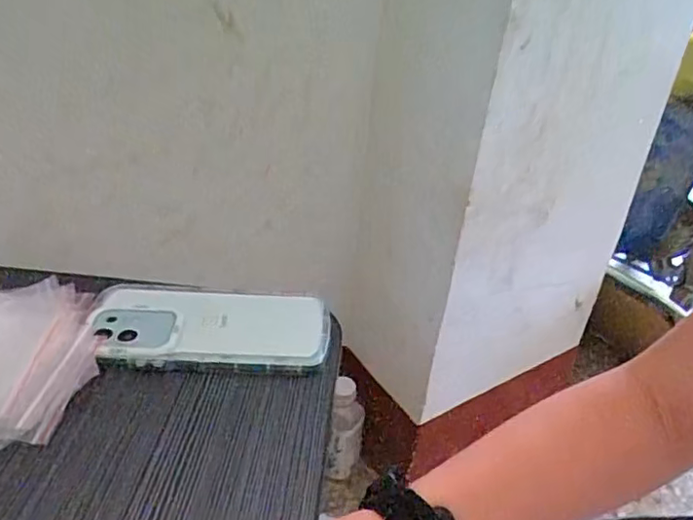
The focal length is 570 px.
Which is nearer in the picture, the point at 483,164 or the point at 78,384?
the point at 78,384

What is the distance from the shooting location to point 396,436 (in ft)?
2.776

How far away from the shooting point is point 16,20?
17.21 inches

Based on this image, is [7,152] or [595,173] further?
[595,173]

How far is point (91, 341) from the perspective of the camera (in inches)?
14.65

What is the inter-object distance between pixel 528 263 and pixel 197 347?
48.6 centimetres

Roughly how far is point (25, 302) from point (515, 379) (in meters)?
0.693

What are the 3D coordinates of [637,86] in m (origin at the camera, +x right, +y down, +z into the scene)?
(0.343, -0.205, 0.677)

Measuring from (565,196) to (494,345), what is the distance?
222 mm

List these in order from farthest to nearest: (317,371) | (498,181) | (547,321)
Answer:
(547,321), (498,181), (317,371)

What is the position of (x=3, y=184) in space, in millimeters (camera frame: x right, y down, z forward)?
(-306, -67, 511)

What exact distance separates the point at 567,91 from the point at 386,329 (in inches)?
13.69

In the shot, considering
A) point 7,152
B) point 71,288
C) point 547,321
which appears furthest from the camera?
point 547,321

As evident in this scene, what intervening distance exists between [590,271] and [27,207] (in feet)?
2.290

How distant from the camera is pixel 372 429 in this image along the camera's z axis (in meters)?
0.829

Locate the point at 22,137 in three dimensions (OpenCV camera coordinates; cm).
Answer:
(-27.9, -10.5, 49.5)

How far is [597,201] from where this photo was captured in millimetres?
751

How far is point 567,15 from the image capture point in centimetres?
55.7

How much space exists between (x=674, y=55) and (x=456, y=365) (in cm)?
46.5

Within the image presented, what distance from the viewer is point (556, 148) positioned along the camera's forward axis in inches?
25.49

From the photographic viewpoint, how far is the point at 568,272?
784 mm

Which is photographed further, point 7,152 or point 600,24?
point 600,24

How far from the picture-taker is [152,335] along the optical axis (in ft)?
1.266
